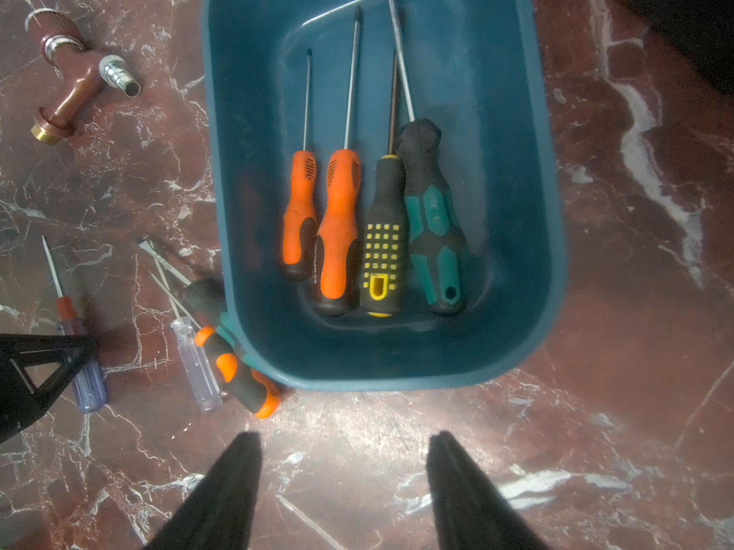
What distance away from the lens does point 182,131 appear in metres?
0.255

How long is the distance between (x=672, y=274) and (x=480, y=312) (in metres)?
0.102

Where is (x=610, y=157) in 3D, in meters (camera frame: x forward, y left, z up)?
(0.189, -0.139, 0.063)

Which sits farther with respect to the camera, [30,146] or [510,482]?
[30,146]

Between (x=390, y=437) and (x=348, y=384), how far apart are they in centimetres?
8.8

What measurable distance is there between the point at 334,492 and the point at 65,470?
0.924ft

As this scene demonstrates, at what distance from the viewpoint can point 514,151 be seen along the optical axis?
0.159 metres

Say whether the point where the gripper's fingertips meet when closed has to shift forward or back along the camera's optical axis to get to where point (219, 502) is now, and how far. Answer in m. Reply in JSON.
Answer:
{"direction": "back", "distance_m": 0.030}

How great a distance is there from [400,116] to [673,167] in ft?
0.507

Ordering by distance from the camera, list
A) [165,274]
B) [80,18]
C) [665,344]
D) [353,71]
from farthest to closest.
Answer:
[80,18] > [165,274] > [353,71] > [665,344]

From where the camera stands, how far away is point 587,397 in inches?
7.56

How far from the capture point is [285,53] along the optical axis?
225 millimetres

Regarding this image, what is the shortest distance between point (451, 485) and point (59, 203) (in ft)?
1.341

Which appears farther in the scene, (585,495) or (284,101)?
(284,101)

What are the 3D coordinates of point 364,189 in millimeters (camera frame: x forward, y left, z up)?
(214, 3, 55)

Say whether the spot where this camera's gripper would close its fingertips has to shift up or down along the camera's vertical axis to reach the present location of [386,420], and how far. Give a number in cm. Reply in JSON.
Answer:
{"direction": "down", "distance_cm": 4.4}

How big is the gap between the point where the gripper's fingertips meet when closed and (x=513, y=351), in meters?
0.083

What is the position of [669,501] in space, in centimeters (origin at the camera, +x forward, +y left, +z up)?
(18.4, -16.4, -11.5)

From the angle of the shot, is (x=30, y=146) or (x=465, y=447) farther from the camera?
(x=30, y=146)

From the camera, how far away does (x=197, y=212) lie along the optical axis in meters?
0.251

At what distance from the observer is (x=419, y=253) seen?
0.181 meters

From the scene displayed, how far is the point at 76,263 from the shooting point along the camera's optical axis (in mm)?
282

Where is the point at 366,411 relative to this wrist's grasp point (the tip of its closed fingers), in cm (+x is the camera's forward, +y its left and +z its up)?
(12.4, -0.6, -4.0)

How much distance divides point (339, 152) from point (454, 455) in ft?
0.561

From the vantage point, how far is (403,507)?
214mm

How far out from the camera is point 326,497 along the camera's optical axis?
226mm

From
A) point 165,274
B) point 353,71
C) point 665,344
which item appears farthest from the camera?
point 165,274
